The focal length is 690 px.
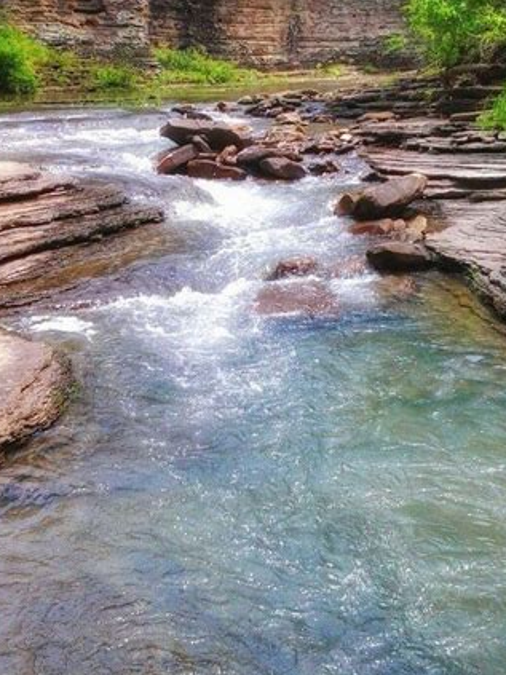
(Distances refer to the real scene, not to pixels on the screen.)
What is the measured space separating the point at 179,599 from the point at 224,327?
3650mm

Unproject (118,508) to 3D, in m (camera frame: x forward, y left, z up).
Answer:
(4.56, 0.86, -1.09)

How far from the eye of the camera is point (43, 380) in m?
5.71

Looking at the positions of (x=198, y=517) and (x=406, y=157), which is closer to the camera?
(x=198, y=517)

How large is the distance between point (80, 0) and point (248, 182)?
20.2m

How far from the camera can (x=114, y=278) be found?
27.2ft

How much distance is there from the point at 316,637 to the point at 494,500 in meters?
1.63

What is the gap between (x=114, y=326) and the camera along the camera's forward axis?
282 inches

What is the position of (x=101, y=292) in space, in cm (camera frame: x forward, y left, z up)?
(790, 174, 52)

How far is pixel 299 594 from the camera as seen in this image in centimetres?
391

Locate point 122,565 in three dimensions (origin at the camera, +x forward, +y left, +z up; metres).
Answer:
(4.08, 0.75, -1.29)

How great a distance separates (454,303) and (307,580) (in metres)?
4.48

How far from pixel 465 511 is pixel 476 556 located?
392mm

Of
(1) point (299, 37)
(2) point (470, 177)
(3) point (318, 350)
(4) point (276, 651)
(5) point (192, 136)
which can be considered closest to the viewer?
(4) point (276, 651)

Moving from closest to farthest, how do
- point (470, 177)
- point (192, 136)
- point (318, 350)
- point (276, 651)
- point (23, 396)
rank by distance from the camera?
point (276, 651)
point (23, 396)
point (318, 350)
point (470, 177)
point (192, 136)

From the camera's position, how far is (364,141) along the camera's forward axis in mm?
14682

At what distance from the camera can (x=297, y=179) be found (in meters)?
12.5

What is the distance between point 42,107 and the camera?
20.1m

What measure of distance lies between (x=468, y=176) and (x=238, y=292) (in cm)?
499

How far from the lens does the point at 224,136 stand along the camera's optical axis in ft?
45.1

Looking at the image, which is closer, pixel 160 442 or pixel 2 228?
pixel 160 442

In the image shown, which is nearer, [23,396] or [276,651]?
[276,651]

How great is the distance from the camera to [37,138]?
15010 millimetres
